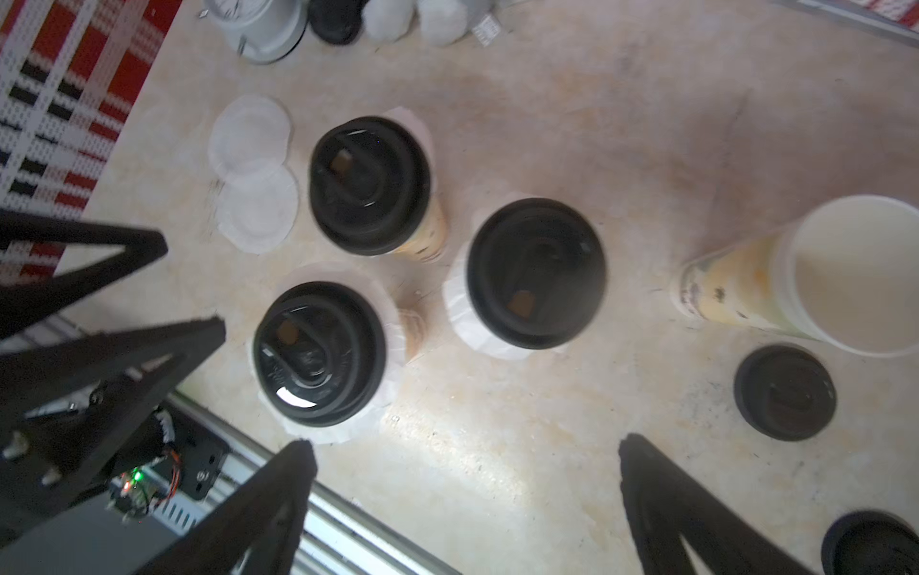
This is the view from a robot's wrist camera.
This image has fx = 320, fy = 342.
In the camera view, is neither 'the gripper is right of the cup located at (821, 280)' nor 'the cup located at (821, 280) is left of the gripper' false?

No

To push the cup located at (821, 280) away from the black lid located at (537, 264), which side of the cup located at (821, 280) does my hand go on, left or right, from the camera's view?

Left

